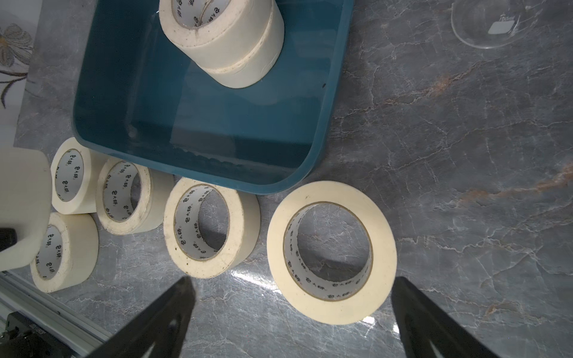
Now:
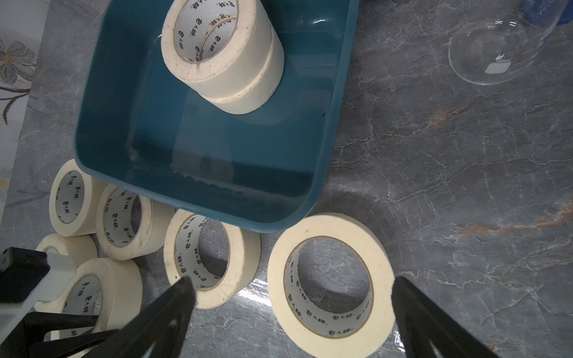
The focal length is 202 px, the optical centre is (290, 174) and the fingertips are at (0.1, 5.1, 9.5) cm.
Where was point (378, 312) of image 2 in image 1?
[377, 273]
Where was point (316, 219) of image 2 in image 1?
[316, 185]
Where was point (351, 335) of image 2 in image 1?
[350, 297]
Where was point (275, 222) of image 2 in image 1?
[273, 183]
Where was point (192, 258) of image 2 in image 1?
[192, 232]
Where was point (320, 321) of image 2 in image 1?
[319, 287]
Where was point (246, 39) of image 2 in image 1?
[246, 2]
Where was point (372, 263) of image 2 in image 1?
[372, 227]
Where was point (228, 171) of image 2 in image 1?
[228, 146]
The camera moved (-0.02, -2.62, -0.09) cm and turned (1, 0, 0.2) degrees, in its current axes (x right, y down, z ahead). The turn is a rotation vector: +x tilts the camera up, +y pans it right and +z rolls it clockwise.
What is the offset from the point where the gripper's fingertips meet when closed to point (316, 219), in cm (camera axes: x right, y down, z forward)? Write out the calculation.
Same point in image 1: (316, 185)
Lens distortion: small, but non-square pixels can throw off triangulation
Depth ≈ 18.7 cm
Right of the camera ≈ 2.4 cm
Down from the camera ≈ 3.9 cm
Offset = (right, down, depth) - fingertips = (2.4, 3.9, 18.7) - (0.1, 5.1, 9.5) = (2.3, -1.2, 9.2) cm
Between the fingers? no
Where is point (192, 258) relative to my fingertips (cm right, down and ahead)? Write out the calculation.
Same point in image 1: (192, 232)
Lens distortion: small, but non-square pixels can throw off triangulation
Depth ≈ 26.1 cm
Right of the camera ≈ -12.7 cm
Down from the camera ≈ 10.2 cm
Offset = (right, down, depth) - fingertips = (-12.7, 10.2, 26.1) - (0.1, 5.1, 9.5) = (-12.8, 5.1, 16.6) cm
Between the fingers? no
